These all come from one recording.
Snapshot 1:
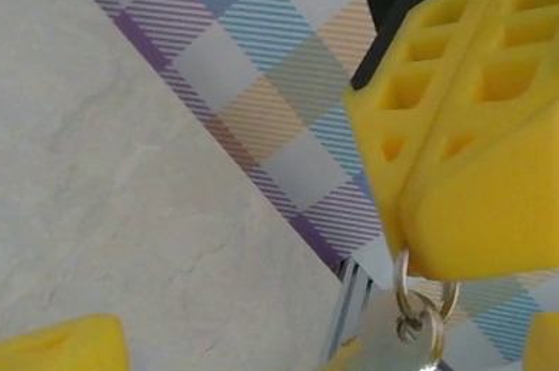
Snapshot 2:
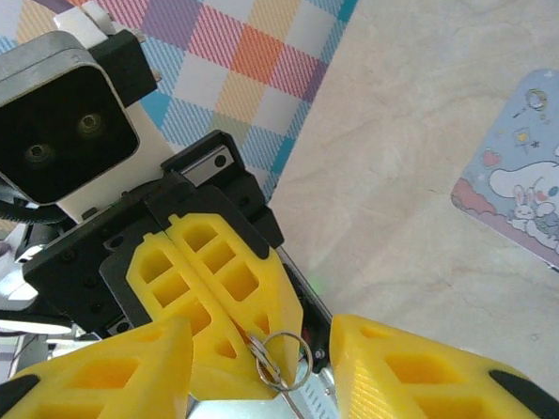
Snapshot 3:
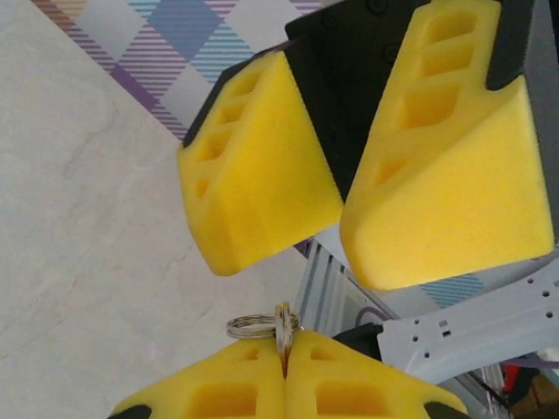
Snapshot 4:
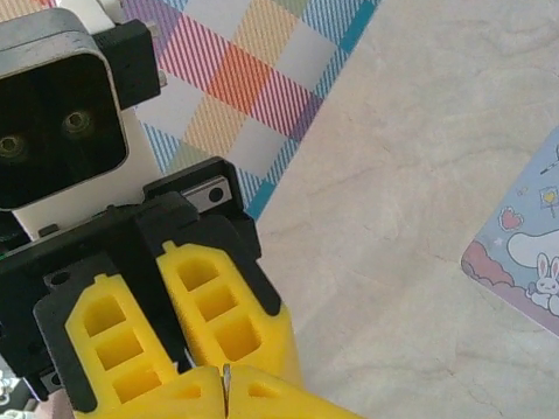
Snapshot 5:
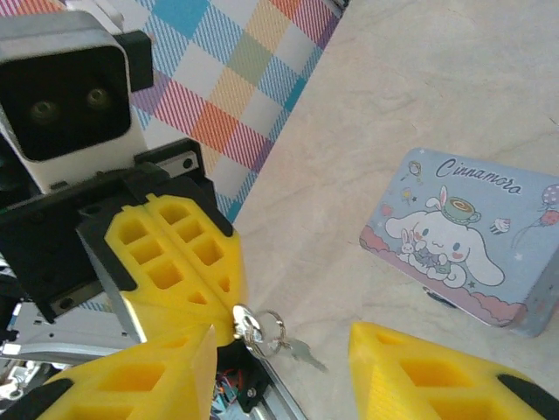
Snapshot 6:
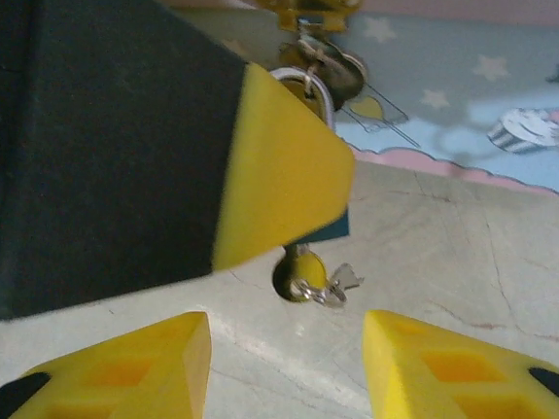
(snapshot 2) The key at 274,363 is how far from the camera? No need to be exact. 105mm.
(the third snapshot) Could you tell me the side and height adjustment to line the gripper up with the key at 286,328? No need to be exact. Right by 0mm / up by 12mm.
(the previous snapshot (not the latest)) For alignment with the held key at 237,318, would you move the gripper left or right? Left.
